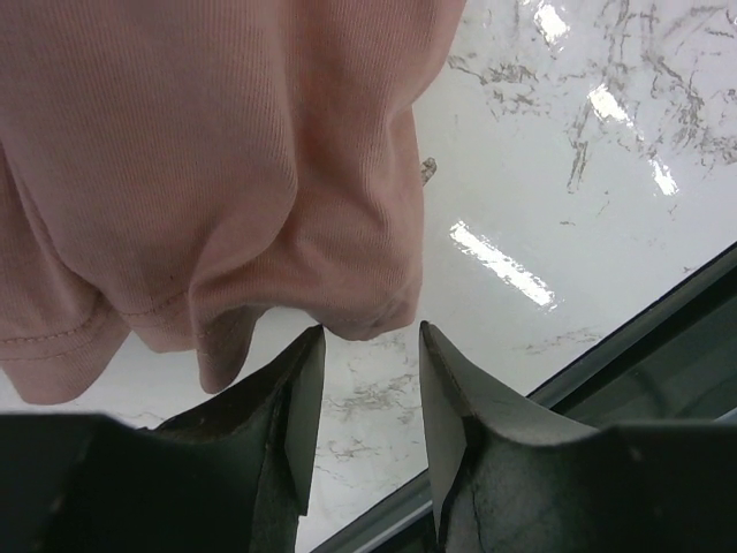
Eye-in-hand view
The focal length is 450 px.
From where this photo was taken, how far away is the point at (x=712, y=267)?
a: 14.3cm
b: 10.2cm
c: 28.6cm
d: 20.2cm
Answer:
d
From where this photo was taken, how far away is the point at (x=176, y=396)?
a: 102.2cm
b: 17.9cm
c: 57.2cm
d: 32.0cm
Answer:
b
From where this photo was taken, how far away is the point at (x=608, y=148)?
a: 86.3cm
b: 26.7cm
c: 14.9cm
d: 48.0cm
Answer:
c
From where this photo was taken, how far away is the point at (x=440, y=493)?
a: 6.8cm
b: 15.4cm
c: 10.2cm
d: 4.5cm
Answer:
c
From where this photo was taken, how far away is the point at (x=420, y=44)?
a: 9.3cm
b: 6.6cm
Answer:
a
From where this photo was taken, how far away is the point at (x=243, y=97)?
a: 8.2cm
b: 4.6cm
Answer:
a
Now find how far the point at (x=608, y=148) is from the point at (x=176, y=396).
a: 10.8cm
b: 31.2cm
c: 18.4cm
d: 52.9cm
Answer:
c
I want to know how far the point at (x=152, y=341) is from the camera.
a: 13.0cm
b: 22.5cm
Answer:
a
